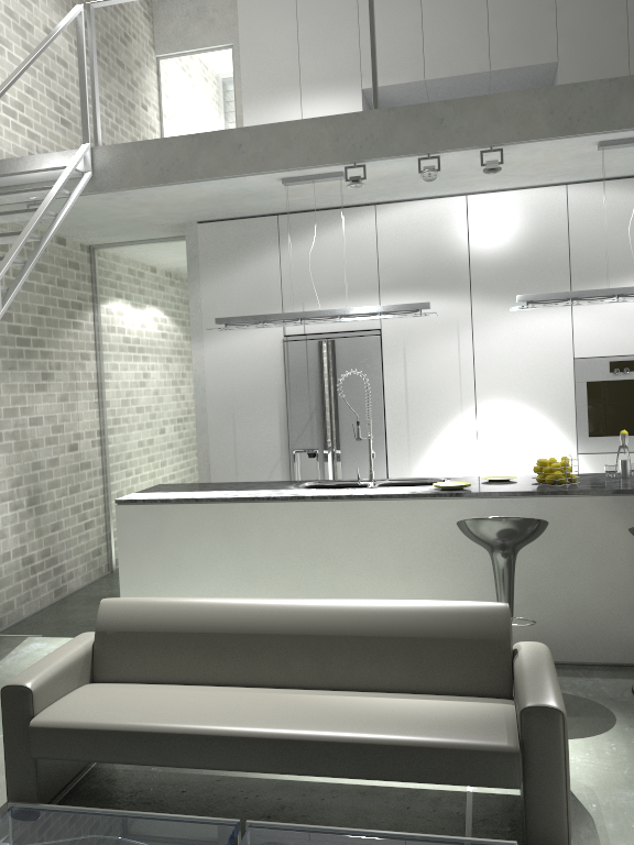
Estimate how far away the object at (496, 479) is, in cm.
606.8
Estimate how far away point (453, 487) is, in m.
5.750
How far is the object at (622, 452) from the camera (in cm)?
584.8
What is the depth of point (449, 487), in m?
5.750
